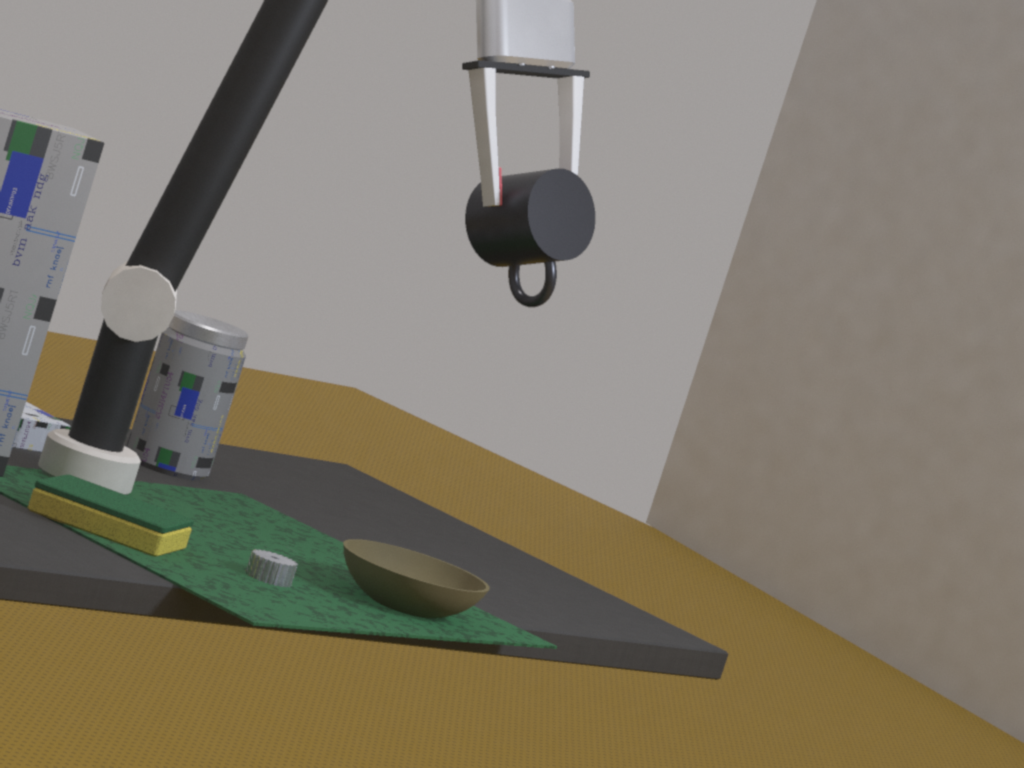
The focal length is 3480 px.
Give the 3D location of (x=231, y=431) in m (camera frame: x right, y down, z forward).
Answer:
(-0.636, 0.108, 7.896)

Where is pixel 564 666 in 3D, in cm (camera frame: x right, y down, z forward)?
(9.7, 52.1, 641.9)

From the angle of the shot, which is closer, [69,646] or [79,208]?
[79,208]

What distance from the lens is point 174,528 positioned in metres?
2.749

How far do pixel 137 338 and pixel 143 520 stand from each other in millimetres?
225

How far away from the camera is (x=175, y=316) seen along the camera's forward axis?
311.8 centimetres

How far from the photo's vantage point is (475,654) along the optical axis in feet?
20.561

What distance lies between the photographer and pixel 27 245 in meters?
2.806

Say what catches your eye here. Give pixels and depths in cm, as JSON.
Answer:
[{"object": "gear", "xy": [271, 568], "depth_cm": 276.8}, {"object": "bowl", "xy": [411, 580], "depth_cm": 278.6}]

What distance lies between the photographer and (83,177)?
9.248 feet

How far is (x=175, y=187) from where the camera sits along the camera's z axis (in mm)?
2901

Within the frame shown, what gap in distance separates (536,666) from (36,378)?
1.880 meters

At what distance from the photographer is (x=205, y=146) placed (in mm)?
2893

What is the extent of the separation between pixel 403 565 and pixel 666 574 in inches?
195.79

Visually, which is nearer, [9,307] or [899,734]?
[9,307]

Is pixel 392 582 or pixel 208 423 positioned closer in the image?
pixel 392 582

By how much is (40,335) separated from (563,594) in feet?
1.925

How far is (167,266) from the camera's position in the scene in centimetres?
290.3
